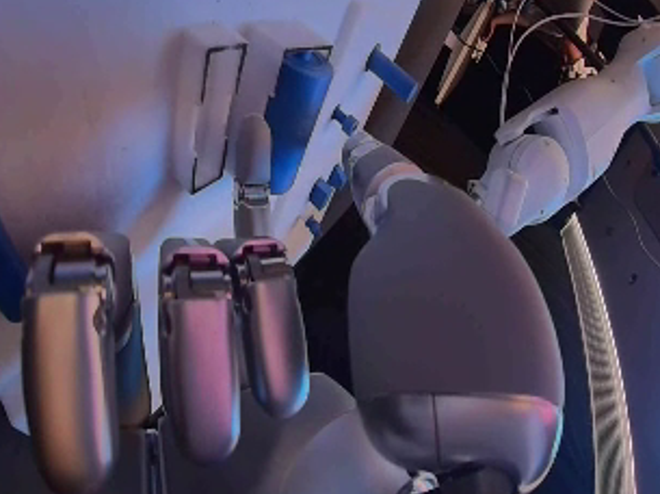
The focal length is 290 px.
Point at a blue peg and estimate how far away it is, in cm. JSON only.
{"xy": [297, 115], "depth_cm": 12.1}
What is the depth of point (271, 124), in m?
0.124
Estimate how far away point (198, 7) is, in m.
0.084
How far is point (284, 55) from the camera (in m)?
0.107
